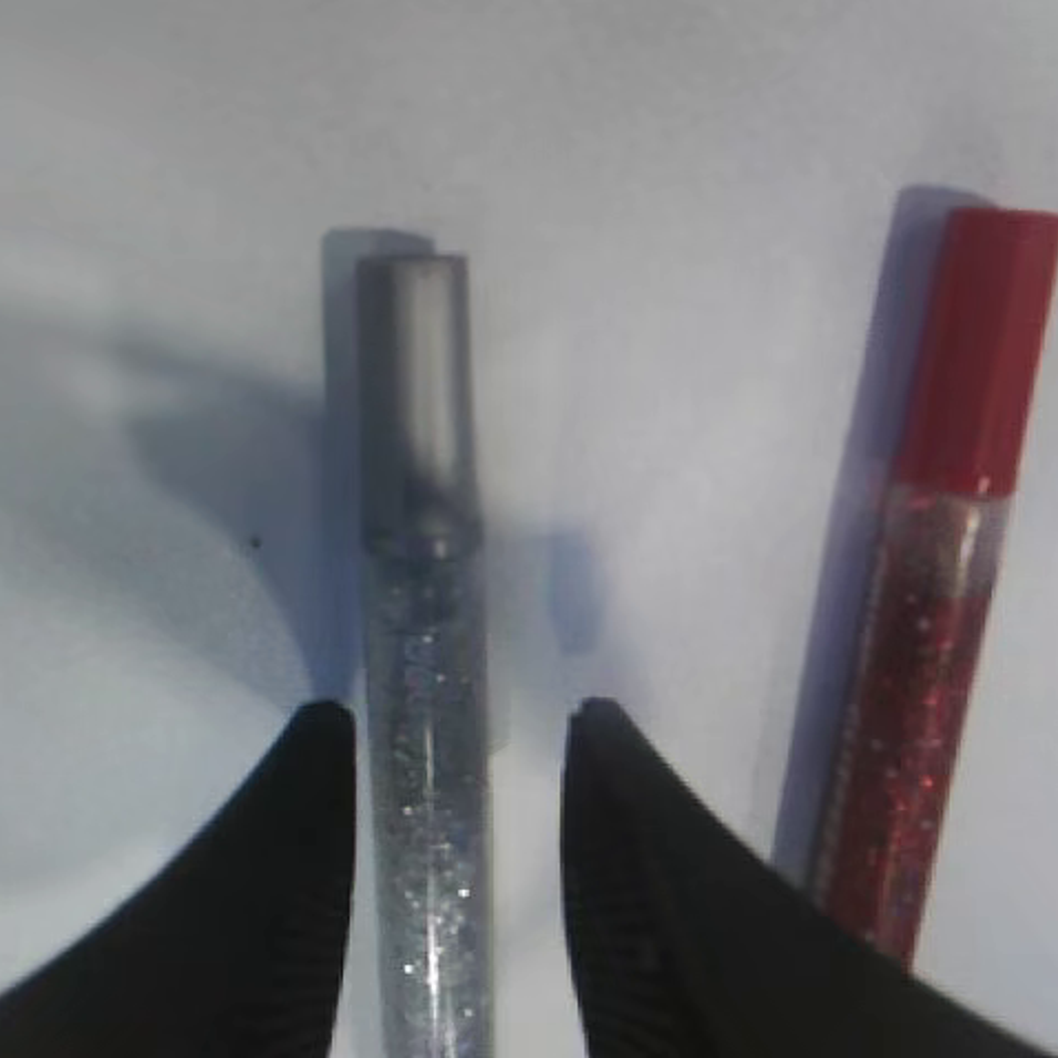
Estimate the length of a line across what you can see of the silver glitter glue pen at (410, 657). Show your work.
Real size ≈ 1.4 cm
Endpoints: (365, 659), (482, 655)
Apparent size = √((482 − 365)² + (659 − 655)²) = 117 px
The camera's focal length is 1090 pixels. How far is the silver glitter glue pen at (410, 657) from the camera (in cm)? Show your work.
Distance from the camera = focal length × real size / apparent size = 1090 × 1.4 / 117 = 13.0 cm
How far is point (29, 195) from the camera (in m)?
0.114
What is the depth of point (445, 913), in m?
0.134
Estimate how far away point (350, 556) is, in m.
0.130
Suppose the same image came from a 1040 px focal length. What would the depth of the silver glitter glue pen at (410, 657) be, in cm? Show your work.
Distance from the camera = focal length × real size / apparent size = 1040 × 1.4 / 117 = 12.4 cm
